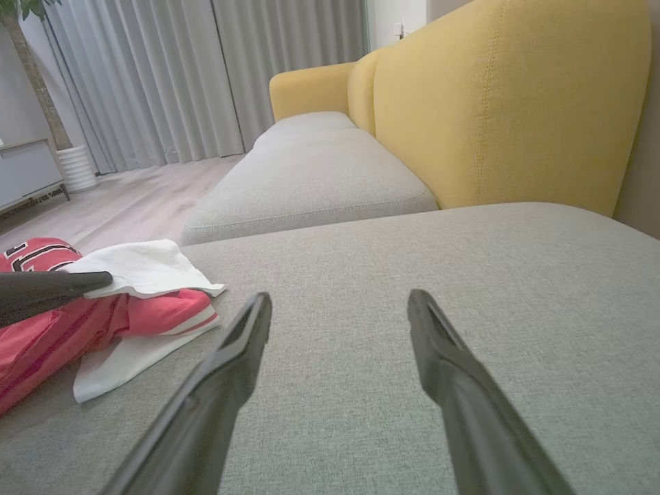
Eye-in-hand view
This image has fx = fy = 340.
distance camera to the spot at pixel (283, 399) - 8.5 inches
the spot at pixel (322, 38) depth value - 137.3 inches
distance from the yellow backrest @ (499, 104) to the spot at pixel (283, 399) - 22.7 inches
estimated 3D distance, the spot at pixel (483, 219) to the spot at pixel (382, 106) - 43.2 inches
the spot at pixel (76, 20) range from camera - 129.8 inches
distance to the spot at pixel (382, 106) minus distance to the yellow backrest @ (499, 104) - 33.1 inches
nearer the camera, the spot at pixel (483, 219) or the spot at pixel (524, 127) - the spot at pixel (483, 219)
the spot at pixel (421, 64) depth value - 33.7 inches
